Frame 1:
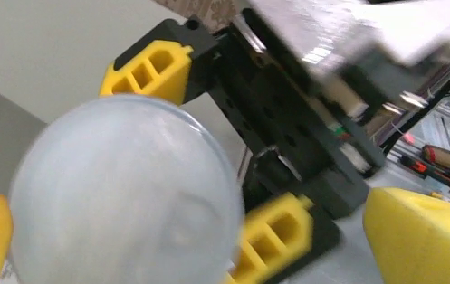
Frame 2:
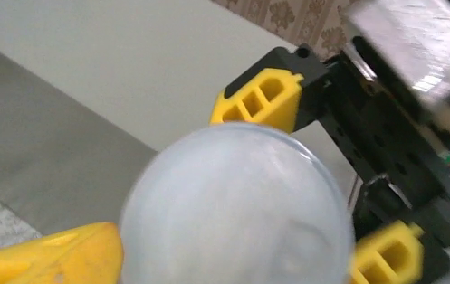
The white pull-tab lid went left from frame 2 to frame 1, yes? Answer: Yes
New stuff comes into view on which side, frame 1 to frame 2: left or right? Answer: Left
